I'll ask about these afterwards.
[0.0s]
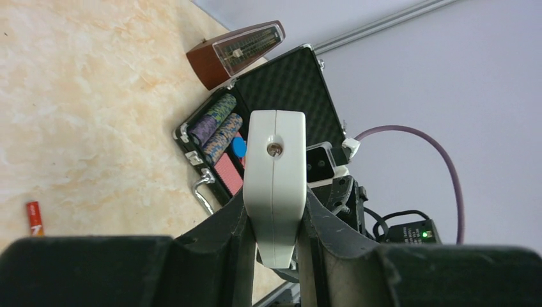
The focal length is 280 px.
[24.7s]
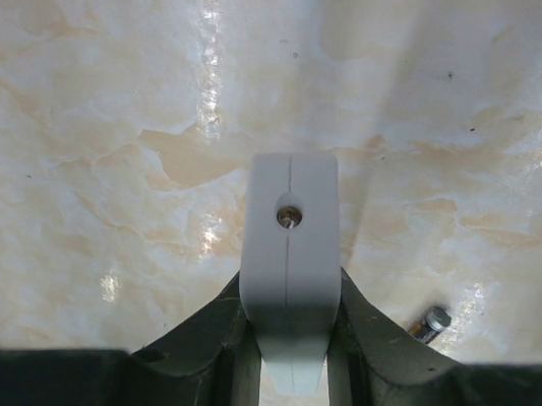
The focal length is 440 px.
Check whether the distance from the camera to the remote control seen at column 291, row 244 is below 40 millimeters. no
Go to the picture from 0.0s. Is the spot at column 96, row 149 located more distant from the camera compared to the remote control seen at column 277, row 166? yes
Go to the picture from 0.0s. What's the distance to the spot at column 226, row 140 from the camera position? Depth: 576 millimeters.
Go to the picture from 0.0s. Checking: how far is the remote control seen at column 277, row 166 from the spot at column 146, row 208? I get 398 millimeters.
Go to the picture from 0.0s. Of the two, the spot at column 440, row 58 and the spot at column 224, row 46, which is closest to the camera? That's the spot at column 224, row 46.
